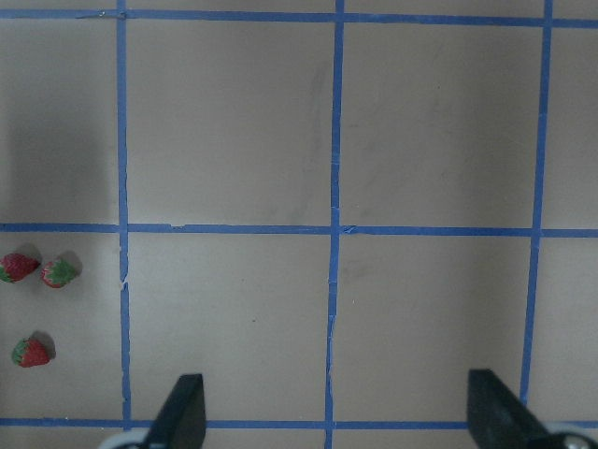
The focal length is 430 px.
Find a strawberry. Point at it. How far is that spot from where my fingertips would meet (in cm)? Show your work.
Where the fingertips would meet: pixel (333, 382), depth ≈ 16.0 cm
Strawberry: pixel (15, 266), depth ≈ 47.6 cm
Forward = object depth - fingertip depth = 47.6 - 16.0 = 31.6 cm
Right of the fingertips ≈ -32.6 cm
Down from the fingertips ≈ -1.3 cm
Total distance = sqrt(forward^2 + right^2 + down^2) = sqrt(31.6^2 + (-32.6)^2 + (-1.3)^2) = 45.4 cm
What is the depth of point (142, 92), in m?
0.486
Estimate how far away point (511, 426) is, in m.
0.114
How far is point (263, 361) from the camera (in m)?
0.518
